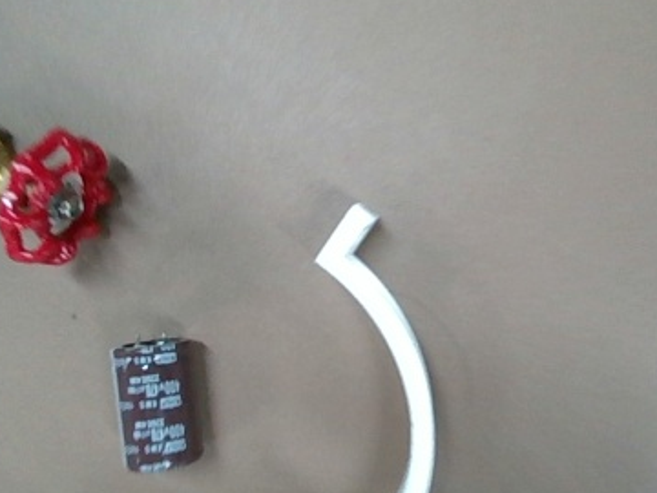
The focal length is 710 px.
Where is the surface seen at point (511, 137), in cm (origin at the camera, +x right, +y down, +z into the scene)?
(7.0, -4.1, 27.0)

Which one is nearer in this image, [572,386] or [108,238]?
[572,386]

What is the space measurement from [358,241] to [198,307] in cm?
7.2

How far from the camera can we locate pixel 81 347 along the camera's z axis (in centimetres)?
29.2

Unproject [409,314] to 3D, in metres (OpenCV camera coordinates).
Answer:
(0.032, 0.027, 0.275)

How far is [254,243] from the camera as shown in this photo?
283 millimetres

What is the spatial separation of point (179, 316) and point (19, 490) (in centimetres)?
10.1

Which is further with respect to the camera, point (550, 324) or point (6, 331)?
point (6, 331)

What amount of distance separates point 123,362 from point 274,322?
0.194 ft

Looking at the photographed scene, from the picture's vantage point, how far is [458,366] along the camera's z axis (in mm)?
272

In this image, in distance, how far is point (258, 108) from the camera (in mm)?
283

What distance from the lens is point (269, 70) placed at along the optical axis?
282 mm

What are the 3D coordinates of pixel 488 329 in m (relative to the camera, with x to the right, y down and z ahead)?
(0.062, 0.032, 0.271)

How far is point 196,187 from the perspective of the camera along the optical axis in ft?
0.937

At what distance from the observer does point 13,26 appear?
295mm

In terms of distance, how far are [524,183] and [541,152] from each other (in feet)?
0.044

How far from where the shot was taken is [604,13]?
26.6 cm

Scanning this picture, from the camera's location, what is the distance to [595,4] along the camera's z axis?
0.874 ft

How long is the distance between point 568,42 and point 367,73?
0.077m

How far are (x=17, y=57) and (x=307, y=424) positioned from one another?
0.622 ft
